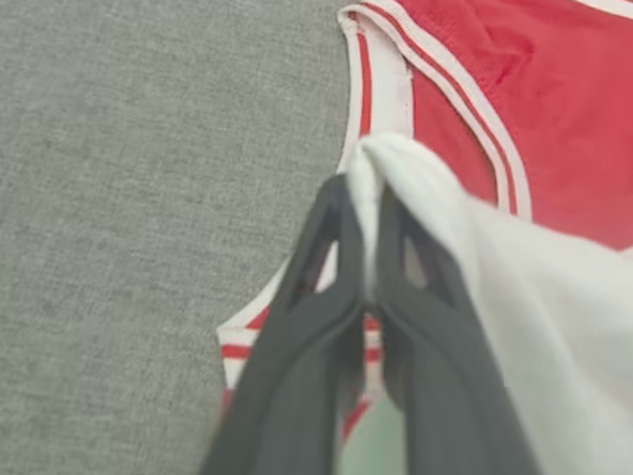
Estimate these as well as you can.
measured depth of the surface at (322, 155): 244 millimetres.
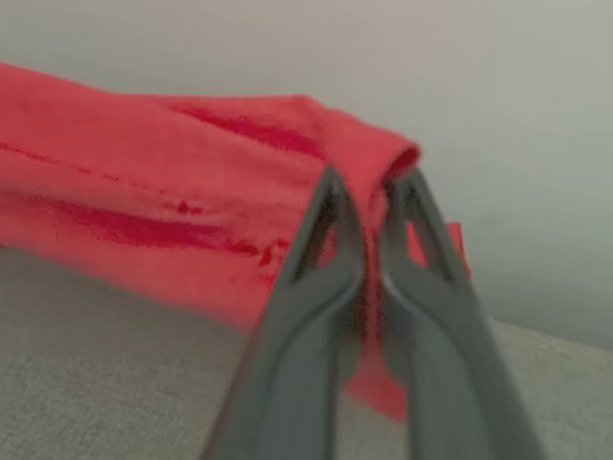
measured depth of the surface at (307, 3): 343 millimetres.
